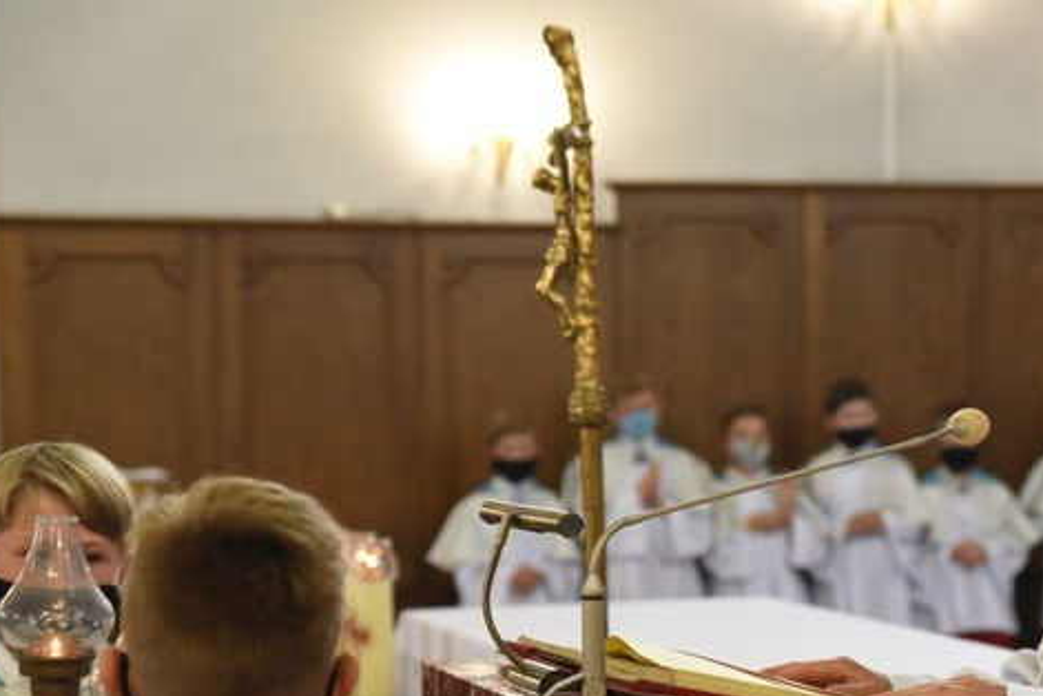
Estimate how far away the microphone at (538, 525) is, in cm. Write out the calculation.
Opposite edges: (554, 509), (537, 692)
Physical size parallel to the image plane ~ 19.0 cm
Size in the image = sqrt((554 - 537)**2 + (692 - 509)**2) = 184 px
Focal length ~ 2070 px
Depth = focal length * physical size / size in the image = 2070 * 19.0 / 184 = 213.8 cm
